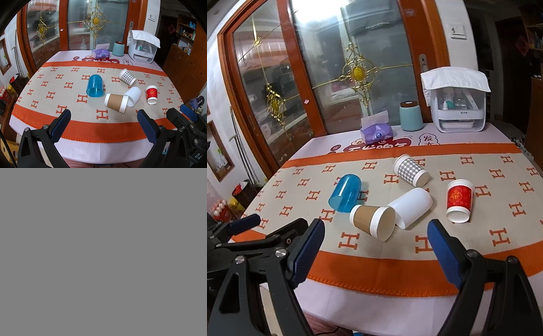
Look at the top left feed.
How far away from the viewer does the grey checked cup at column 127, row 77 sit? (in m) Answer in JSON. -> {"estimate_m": 0.406}
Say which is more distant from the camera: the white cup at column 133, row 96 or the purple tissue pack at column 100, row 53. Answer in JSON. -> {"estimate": "purple tissue pack"}
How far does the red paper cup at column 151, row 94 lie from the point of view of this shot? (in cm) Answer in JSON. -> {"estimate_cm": 33.2}
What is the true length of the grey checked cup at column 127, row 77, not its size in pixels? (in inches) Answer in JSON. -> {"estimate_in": 3.8}
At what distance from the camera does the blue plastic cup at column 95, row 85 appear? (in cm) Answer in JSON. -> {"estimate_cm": 32.9}
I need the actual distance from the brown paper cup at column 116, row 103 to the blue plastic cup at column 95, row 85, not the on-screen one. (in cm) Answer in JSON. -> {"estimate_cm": 11.1}
